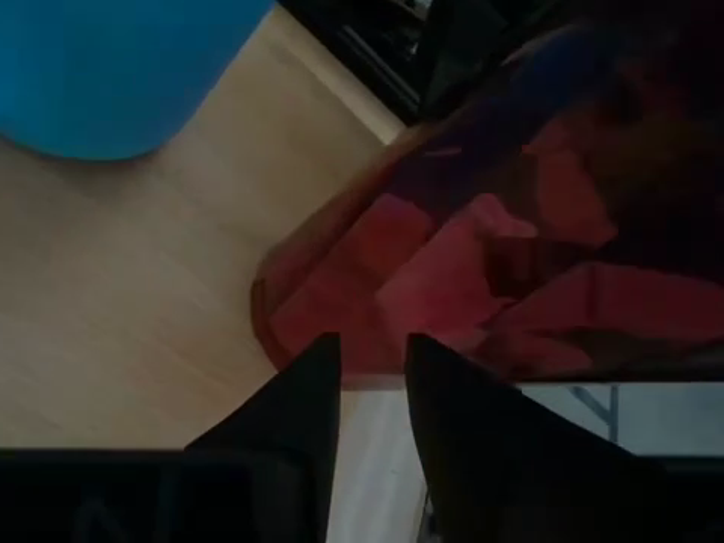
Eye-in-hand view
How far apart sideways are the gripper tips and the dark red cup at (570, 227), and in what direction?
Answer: right: 3.5 cm
